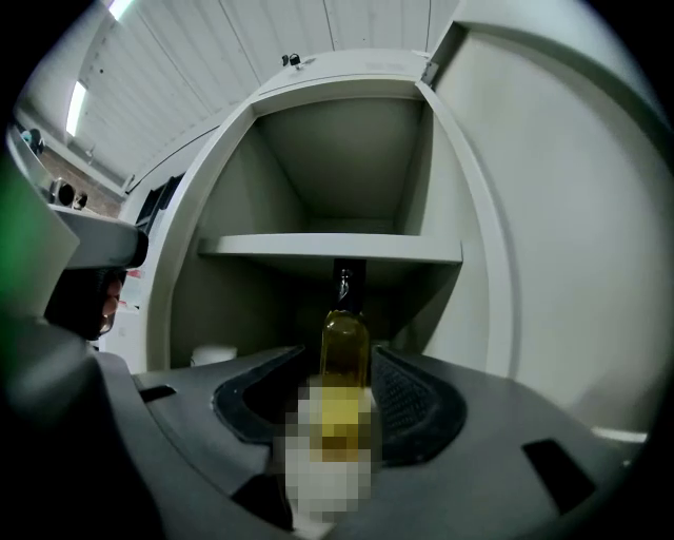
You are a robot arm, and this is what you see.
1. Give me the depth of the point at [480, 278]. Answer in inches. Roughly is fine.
4 in.
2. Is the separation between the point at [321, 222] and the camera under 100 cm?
yes
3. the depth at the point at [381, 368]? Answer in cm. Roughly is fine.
Somewhere near 8 cm.
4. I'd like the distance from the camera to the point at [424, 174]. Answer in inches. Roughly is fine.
The depth is 8 in.
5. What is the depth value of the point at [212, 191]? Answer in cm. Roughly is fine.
That's 17 cm.
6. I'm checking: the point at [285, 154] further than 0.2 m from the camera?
yes
